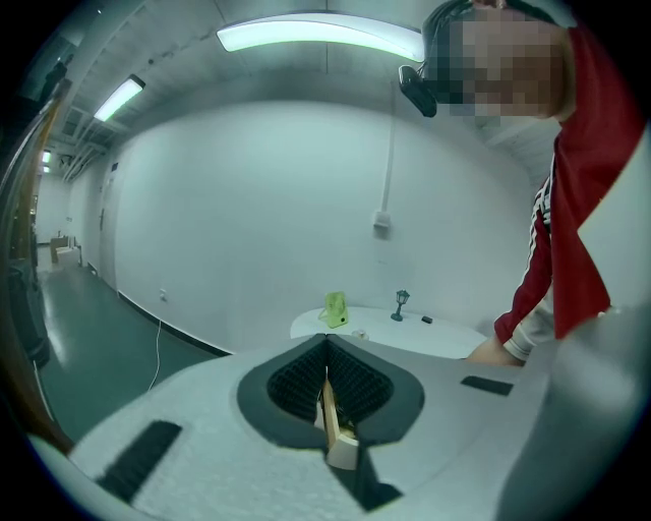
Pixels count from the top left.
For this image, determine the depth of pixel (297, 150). about 92.9 cm
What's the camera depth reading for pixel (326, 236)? about 98.0 cm
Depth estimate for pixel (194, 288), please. about 102.0 cm
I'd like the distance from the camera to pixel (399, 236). about 97.3 cm
